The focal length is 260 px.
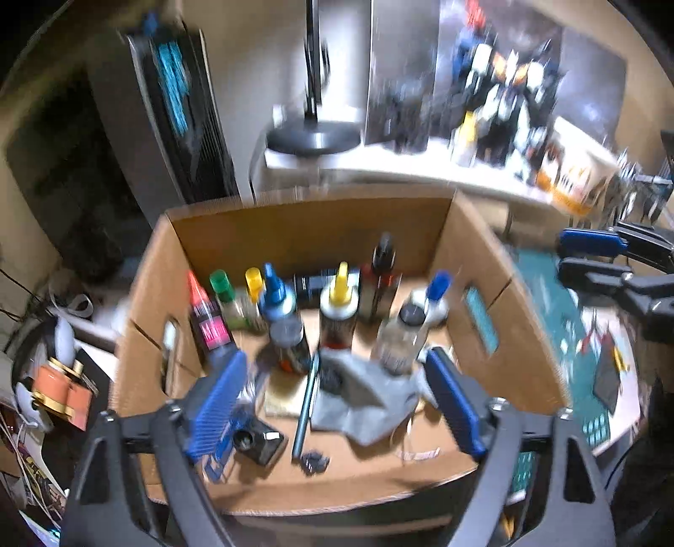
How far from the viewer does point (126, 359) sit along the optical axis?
0.142 meters

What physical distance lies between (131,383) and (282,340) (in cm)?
13.8

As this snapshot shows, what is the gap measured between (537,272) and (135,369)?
64.0cm

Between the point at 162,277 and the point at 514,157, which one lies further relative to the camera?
the point at 514,157

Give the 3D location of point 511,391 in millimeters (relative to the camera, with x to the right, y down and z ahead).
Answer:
(173, 109, 198)

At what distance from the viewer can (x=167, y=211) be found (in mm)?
306

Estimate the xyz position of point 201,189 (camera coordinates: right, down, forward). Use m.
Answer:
(-0.200, -0.138, 0.330)

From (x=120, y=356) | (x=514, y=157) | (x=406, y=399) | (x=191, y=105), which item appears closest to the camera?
(x=120, y=356)

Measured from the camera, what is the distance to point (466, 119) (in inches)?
11.57

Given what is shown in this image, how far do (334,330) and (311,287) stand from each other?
0.078 m

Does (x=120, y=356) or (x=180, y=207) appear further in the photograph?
(x=180, y=207)

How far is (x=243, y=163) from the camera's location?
48.4 centimetres

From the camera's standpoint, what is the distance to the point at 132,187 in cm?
25.7

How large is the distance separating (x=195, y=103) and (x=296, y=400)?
0.422 meters

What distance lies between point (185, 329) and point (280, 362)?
11.5 centimetres

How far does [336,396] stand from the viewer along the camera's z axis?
26.3cm

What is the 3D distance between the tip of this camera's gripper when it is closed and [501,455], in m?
0.095

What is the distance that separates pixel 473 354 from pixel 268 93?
53.3cm

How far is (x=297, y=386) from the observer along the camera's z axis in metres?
0.272

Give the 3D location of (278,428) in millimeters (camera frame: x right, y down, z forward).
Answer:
(-65, 165, 255)

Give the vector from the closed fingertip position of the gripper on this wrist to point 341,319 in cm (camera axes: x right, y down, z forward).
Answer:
(0.5, 0.1, 12.2)

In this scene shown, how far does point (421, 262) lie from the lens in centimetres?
37.6

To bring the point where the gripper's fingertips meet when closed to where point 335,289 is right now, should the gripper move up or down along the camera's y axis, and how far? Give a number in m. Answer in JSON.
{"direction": "up", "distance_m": 0.028}

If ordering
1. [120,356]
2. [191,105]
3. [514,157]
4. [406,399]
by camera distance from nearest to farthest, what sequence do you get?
[120,356], [406,399], [191,105], [514,157]

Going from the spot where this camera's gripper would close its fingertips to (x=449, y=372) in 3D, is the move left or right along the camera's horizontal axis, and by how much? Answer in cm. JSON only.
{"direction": "right", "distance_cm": 4.4}

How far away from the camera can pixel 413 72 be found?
0.301 meters

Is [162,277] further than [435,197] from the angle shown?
No
